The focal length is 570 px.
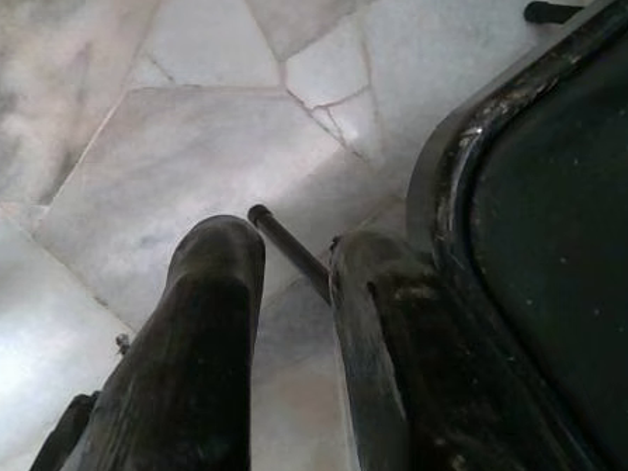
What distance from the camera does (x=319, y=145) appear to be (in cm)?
65.1

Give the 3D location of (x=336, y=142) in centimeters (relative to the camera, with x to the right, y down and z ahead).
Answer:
(2.5, -10.6, 65.4)

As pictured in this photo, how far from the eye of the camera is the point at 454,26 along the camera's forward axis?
26.37 inches

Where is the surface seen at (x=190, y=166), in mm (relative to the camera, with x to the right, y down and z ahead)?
(-140, -77, 630)

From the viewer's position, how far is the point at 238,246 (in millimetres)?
88

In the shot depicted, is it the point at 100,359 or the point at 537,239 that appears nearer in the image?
the point at 537,239

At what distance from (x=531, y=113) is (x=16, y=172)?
21.64 inches

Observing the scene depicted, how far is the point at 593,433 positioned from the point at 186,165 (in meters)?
0.49

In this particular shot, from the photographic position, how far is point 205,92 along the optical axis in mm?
630

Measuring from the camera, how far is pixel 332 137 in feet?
2.14

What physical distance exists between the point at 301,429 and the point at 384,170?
309 mm

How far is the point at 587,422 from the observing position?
253 millimetres

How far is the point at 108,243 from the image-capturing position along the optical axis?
618 millimetres

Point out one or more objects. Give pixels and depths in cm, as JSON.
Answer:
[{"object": "pale floor tiles", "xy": [169, 148], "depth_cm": 62.6}]

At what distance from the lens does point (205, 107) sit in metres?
0.63

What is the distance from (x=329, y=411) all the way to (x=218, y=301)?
61.8 centimetres

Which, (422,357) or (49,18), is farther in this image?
(49,18)

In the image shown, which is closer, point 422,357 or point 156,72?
point 422,357
